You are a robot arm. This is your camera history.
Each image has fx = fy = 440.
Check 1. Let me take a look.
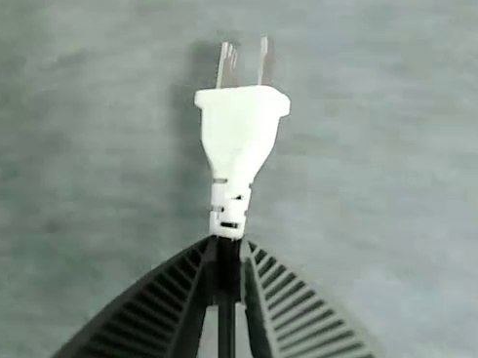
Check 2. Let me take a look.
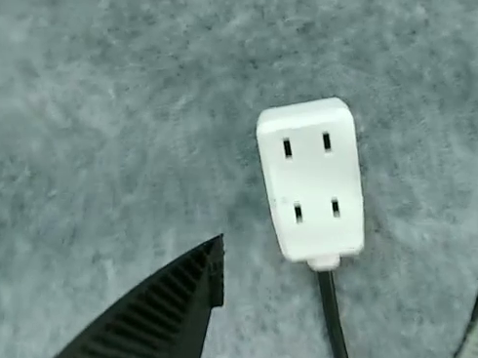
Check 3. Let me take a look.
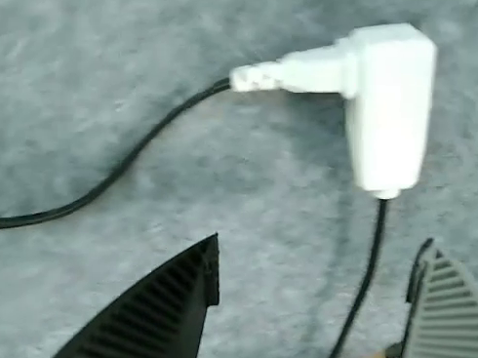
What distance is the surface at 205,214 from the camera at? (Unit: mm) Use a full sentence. Seen from the camera, the surface at 205,214 lies at a depth of 180 mm.
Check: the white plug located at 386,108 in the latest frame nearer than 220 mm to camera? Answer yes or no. Yes
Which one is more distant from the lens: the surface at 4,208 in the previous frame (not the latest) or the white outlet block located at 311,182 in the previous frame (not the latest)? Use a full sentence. Between the surface at 4,208 in the previous frame (not the latest) and the white outlet block located at 311,182 in the previous frame (not the latest), the greater distance from the camera belongs to the surface at 4,208 in the previous frame (not the latest).
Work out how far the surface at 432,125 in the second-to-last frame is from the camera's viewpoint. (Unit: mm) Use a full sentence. Along the camera's viewing axis, the surface at 432,125 in the second-to-last frame is 148 mm out.
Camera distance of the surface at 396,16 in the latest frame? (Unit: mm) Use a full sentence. The surface at 396,16 in the latest frame lies at roughly 144 mm from the camera.
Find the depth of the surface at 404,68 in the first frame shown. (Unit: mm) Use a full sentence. The range from the camera to the surface at 404,68 in the first frame shown is 128 mm.
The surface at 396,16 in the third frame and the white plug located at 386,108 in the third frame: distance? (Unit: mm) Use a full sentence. The 3D distance between the surface at 396,16 in the third frame and the white plug located at 386,108 in the third frame comes to 34 mm.
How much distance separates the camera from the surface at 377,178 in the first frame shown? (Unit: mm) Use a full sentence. The distance between the lens and the surface at 377,178 in the first frame shown is 130 mm.
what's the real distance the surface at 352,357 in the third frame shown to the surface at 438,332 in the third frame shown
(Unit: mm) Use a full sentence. The actual distance between the surface at 352,357 in the third frame shown and the surface at 438,332 in the third frame shown is close to 150 mm.
